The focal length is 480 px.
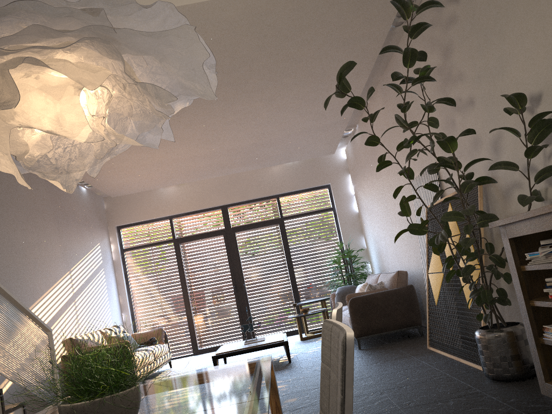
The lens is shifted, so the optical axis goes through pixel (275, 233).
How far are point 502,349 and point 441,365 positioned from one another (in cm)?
105

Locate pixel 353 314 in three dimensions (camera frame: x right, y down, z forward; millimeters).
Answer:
(1035, 1073, 6343)

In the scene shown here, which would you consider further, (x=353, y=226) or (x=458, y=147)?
(x=353, y=226)

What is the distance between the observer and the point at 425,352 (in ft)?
17.2

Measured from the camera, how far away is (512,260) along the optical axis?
3162mm

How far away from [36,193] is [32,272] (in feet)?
4.13

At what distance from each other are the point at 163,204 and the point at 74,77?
8745 mm

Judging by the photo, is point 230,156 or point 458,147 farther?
point 230,156

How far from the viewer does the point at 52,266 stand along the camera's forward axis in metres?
7.00

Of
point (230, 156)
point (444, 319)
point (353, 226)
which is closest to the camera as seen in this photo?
point (444, 319)

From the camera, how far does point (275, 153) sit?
880 centimetres

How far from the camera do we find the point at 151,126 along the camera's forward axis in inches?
71.0

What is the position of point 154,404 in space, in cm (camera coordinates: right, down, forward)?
(-42, 59, 166)

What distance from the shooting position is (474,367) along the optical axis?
4173mm

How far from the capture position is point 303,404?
161 inches

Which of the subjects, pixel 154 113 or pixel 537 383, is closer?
pixel 154 113

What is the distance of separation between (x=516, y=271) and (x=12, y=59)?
3.05m

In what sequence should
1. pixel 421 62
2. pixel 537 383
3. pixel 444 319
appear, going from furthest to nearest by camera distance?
pixel 444 319 → pixel 421 62 → pixel 537 383

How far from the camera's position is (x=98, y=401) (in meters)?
1.33

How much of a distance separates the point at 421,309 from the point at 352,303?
119 centimetres

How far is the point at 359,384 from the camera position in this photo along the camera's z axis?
14.4 ft

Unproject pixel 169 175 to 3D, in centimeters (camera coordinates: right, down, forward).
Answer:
(-197, -107, 881)

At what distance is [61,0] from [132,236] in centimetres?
921
